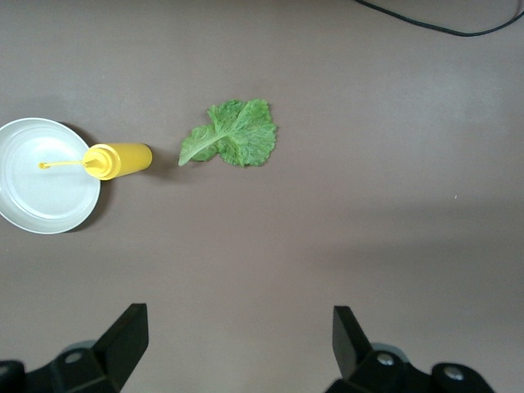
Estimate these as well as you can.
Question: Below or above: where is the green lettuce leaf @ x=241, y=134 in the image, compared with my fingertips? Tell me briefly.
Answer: The green lettuce leaf @ x=241, y=134 appears above the fingertips in the image.

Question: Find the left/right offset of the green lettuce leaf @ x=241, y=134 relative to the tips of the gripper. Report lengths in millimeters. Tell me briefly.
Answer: Approximately 24 mm left.

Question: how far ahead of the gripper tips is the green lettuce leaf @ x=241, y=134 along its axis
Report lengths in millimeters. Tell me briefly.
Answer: 378 mm in the pointing direction.

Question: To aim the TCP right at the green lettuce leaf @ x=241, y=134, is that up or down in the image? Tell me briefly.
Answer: It has to go up to point at the green lettuce leaf @ x=241, y=134.

